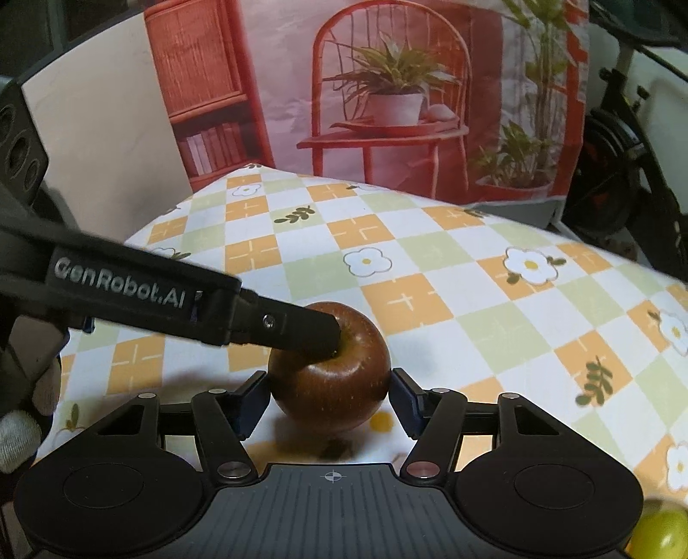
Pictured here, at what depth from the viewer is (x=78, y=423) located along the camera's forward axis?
180 mm

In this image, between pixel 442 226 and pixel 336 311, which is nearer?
pixel 336 311

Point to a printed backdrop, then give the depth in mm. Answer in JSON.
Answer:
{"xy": [387, 107], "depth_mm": 655}

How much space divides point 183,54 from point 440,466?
2.510 ft

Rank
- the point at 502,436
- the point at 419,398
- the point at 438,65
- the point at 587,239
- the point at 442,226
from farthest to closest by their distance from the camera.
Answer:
the point at 587,239 → the point at 438,65 → the point at 442,226 → the point at 419,398 → the point at 502,436

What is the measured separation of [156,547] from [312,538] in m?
0.025

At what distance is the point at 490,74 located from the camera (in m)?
0.610

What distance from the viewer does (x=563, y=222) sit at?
3.348 feet

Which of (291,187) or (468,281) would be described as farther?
(291,187)

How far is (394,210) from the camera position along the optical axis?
34.3cm

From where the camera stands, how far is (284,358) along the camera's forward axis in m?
0.127

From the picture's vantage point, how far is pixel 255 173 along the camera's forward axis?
48.7 cm

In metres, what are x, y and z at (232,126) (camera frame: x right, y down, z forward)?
(-0.216, -0.386, 0.616)

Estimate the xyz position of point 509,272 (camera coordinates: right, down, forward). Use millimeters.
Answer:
(159, -25, 251)

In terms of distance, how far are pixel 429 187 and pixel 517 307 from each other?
0.690 meters

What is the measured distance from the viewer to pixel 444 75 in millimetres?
608

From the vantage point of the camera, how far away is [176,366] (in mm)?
217

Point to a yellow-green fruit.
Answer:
(658,533)

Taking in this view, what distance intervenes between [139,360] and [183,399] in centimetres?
6.5
